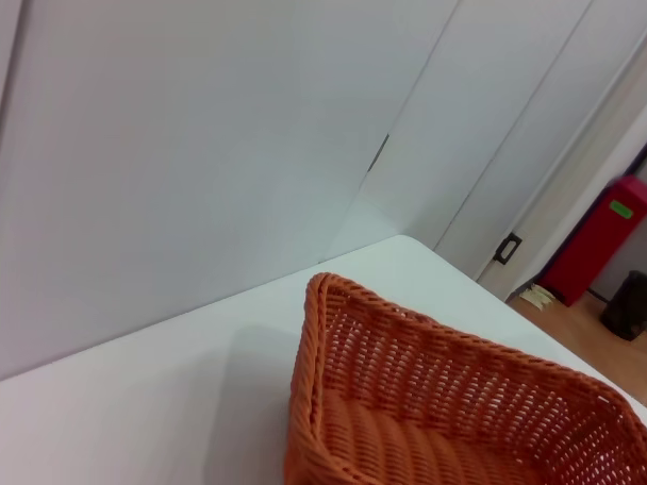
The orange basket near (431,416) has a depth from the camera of five hundred seventy-one millimetres.
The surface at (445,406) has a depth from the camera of five hundred seventy-one millimetres.
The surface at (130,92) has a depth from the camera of three hundred sixty millimetres.
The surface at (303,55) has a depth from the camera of four hundred fifty-five millimetres.
